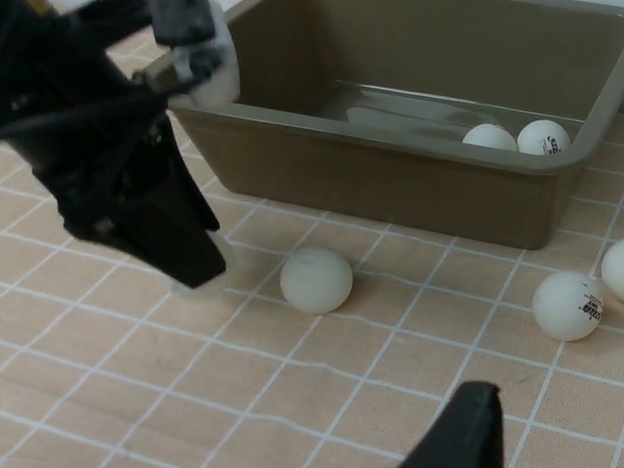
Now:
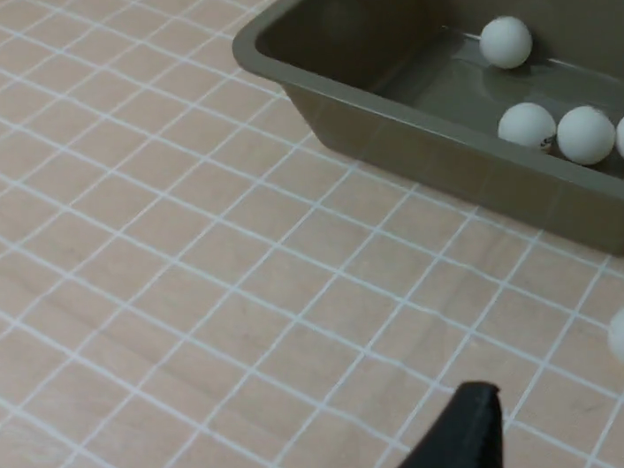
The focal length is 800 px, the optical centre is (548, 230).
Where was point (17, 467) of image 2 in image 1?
out of view
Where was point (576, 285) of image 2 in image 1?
[496, 278]
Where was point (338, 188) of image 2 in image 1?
[244, 223]
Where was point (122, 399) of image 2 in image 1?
[23, 435]
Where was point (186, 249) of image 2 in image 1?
[87, 292]
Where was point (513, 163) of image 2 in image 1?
[421, 154]
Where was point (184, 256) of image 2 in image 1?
[86, 299]
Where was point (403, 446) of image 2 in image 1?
[336, 438]
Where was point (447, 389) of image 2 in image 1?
[376, 382]
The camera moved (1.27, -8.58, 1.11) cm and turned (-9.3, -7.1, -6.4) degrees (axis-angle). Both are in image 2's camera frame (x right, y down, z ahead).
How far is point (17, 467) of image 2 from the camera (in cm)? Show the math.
Same point in image 1: out of view, so can't triangulate
Depth ≈ 42.1 cm
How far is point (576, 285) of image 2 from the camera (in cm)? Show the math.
Same point in image 1: (496, 278)
Lens distortion: small
With the camera's turn undone = (496, 278) rotated by (9.3, 7.1, 6.4) degrees = (598, 147)
Parallax in y = 147 - 285 = -138 px
Pixels from centre = 147 - 230 = -83 px
Depth = (focal length * move down - pixels from centre * move ahead) / parallax = (800 * (-8.58) - (-83) * 1.11) / (-138) = (-6864 - (-92.13)) / (-138) = -6771.87 / (-138) = 49.1 cm
